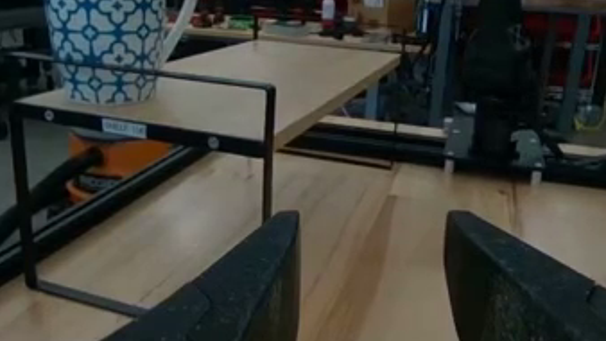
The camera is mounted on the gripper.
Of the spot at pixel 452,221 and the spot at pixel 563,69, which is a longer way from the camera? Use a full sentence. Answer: Of the two, the spot at pixel 452,221 and the spot at pixel 563,69, the farther is the spot at pixel 563,69.
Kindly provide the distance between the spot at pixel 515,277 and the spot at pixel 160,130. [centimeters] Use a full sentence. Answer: The estimated distance from the spot at pixel 160,130 to the spot at pixel 515,277 is 32.2 centimetres.
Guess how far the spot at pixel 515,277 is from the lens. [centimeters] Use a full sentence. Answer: From the viewpoint of this photo, the spot at pixel 515,277 is 7.7 centimetres away.
